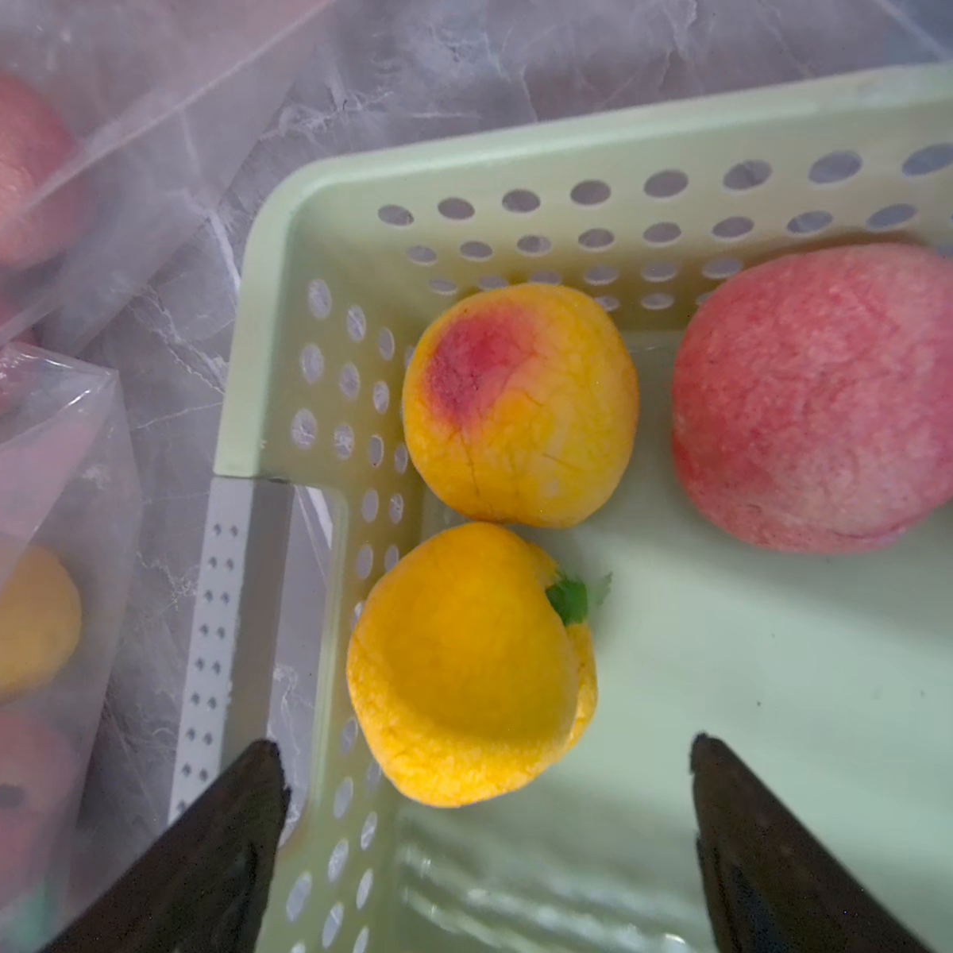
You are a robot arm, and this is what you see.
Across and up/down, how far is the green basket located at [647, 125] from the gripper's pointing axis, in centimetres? right 2.9 centimetres, then up 9.6 centimetres
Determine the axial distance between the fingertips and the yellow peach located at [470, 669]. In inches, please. around 0.9 inches
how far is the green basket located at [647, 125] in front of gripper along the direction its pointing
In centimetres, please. around 5.1 centimetres
